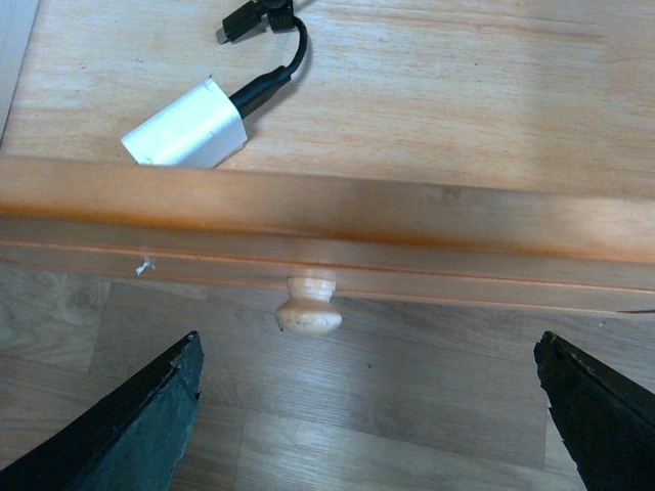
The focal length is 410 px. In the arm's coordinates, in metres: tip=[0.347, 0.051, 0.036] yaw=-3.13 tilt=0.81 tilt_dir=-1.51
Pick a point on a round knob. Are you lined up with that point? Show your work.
Round knob: pixel (309, 307)
Spot straight below the gripper: (350, 362)
Error right in the picture ≈ -0.016 m
Error up in the picture ≈ 0.014 m
Picture right, in the arm's axes = (cos(yaw), sin(yaw)) = (cos(-3.13), sin(-3.13)) = (-1.000, -0.012)
Picture up, in the arm's axes = (-sin(yaw), cos(yaw)) = (0.012, -1.000)
Move = error right × picture right + error up × picture up = -0.016 × (-1.000, -0.012) + 0.014 × (0.012, -1.000) = (0.016, -0.014) m
Goal = tip + move = (0.347, 0.051) + (0.016, -0.014) = (0.363, 0.037) m
Distance to move = √(0.016² + (-0.014)²) = 0.021 m
Lined up (within 0.02 m)? 0.021 ≥ 0.02, so no
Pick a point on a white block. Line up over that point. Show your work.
White block: pixel (190, 129)
Spot straight below the gripper: (350, 362)
Error right in the picture ≈ -0.067 m
Error up in the picture ≈ 0.087 m
Picture right, in the arm's axes = (cos(yaw), sin(yaw)) = (cos(-3.13), sin(-3.13)) = (-1.000, -0.012)
Picture up, in the arm's axes = (-sin(yaw), cos(yaw)) = (0.012, -1.000)
Move = error right × picture right + error up × picture up = -0.067 × (-1.000, -0.012) + 0.087 × (0.012, -1.000) = (0.068, -0.086) m
Goal = tip + move = (0.347, 0.051) + (0.068, -0.086) = (0.415, -0.035) m
Distance to move = √(0.068² + (-0.086)²) = 0.110 m
Already lined up (within 0.02 m)? 0.110 ≥ 0.02, so no
